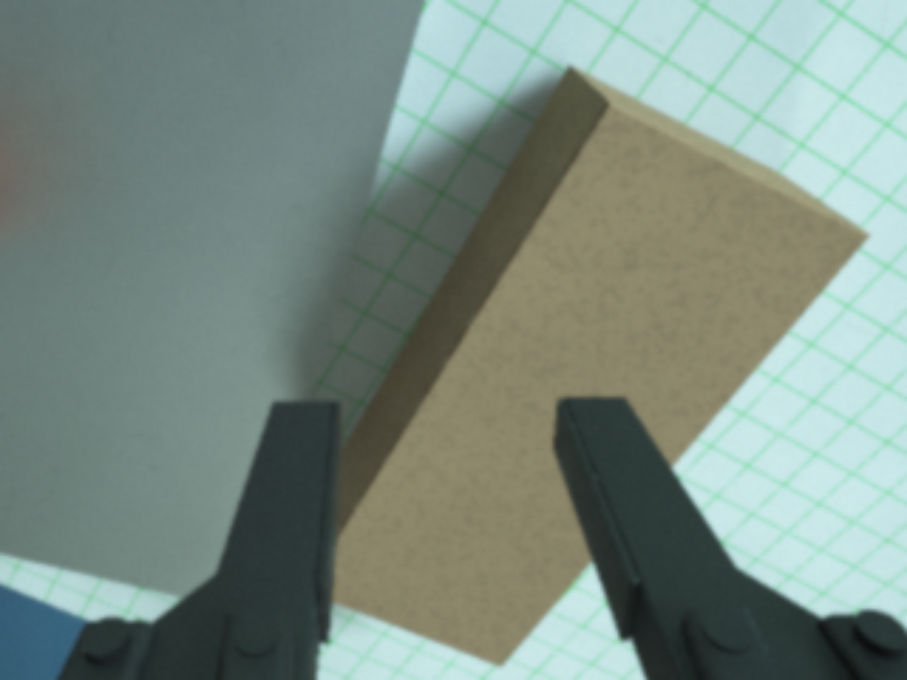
Prompt: how far to the surface at (658, 179) from gripper tips in each direction
Response: 53 millimeters right, then 21 millimeters up, then 63 millimeters forward

Prompt: how far to the surface at (389, 80) from gripper tips in each direction
Response: 8 millimeters left, then 36 millimeters up, then 110 millimeters forward

Prompt: what's the forward distance to the box at (548, 313) from the fingertips along the gripper's pointing direction
Response: 65 millimeters

Prompt: Is the gripper currently to the right of the box at (548, 313), so that it must move left?
Response: nope

